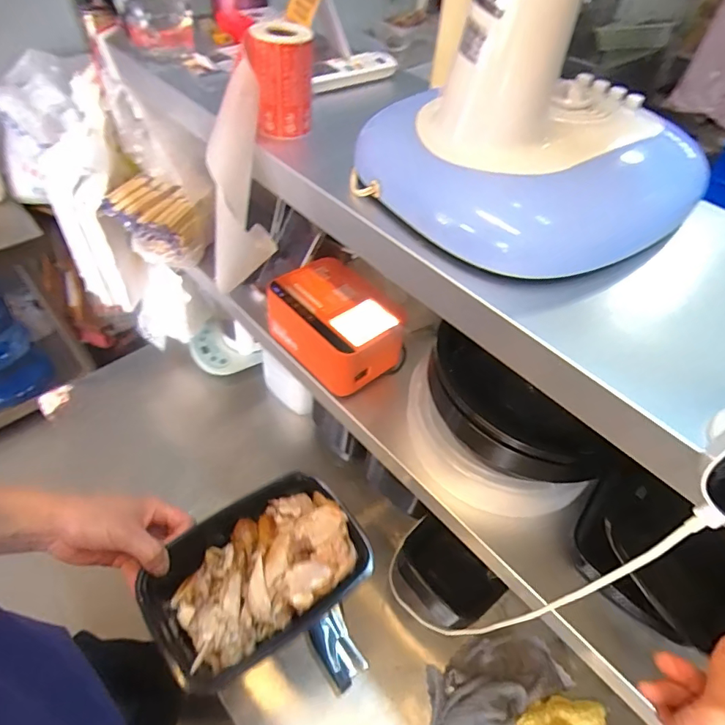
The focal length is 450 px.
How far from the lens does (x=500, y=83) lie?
1.003 feet

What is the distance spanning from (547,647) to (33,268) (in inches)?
61.64

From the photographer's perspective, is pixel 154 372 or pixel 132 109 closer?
pixel 132 109

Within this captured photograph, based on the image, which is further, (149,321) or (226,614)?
(149,321)

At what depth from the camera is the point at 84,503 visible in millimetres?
429

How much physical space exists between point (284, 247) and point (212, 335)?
0.268m

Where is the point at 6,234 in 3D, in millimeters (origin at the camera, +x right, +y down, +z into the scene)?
(-959, -343, 1222)

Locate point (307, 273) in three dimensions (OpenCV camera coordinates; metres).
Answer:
(-0.074, -0.120, 0.614)

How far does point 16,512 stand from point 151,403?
24.65 inches

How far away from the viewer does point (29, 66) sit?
1.210 m

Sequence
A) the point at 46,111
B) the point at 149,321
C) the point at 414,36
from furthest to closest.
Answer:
the point at 414,36, the point at 46,111, the point at 149,321

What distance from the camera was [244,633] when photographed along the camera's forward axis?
0.431 meters

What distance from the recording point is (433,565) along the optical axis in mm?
674

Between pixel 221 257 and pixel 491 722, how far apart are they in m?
0.669

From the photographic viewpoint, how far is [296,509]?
0.483 meters

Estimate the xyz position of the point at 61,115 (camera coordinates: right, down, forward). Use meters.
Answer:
(-0.836, -0.687, 1.263)

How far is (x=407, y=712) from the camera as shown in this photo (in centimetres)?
61.9

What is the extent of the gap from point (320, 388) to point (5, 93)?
1.249 m

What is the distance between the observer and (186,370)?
978mm

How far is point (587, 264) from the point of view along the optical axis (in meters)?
0.327

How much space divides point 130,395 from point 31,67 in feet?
3.135

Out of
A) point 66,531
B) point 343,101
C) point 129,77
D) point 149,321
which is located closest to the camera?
point 66,531

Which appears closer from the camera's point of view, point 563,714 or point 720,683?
point 720,683
